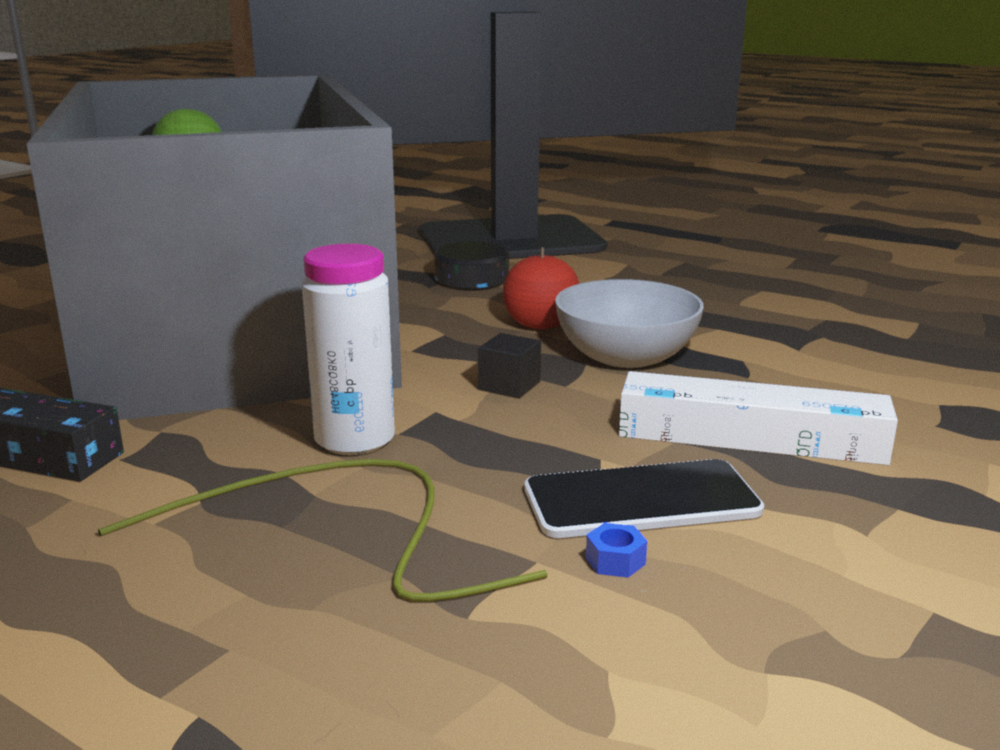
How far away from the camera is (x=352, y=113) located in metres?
0.87

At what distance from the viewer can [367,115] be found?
0.82 metres

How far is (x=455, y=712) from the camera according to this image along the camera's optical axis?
487 mm

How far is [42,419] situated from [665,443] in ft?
1.49

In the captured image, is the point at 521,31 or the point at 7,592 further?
the point at 521,31

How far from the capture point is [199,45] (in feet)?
13.13

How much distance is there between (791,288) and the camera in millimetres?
1104

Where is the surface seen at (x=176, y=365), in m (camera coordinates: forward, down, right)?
(0.787, -0.008, -0.258)

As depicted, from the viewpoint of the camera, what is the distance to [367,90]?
3.833ft

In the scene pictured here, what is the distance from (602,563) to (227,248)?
38.4cm

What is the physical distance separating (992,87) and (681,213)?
185.9cm

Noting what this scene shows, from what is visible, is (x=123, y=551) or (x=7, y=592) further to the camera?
(x=123, y=551)

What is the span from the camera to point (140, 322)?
76.6 cm

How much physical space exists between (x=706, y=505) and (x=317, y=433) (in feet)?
0.94

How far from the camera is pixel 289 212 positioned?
767mm

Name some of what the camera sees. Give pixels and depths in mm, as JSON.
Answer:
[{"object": "jar", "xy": [348, 347], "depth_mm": 696}, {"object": "nut", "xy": [616, 549], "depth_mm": 589}]

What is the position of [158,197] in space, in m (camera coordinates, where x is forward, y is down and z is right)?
(0.736, -0.132, -0.254)

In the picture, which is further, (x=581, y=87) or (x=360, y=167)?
(x=581, y=87)
